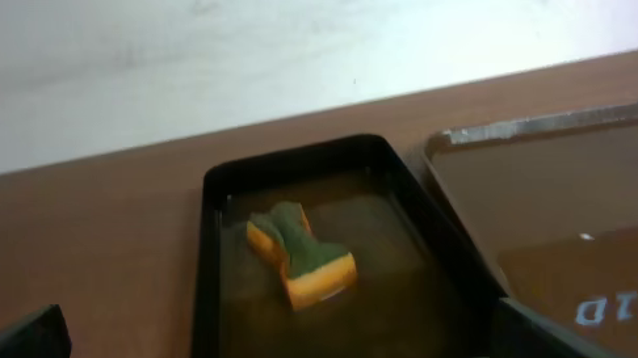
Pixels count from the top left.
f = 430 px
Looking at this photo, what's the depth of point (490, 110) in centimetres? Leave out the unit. 54.7
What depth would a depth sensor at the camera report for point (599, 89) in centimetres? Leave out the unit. 55.6
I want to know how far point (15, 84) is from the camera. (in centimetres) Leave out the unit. 52.8
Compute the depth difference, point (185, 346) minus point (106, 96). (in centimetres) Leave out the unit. -25.7
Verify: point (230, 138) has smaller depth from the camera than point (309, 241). no
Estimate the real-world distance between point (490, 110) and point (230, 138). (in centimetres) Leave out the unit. 33.7
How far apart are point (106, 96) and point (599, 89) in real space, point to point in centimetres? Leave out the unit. 63.6
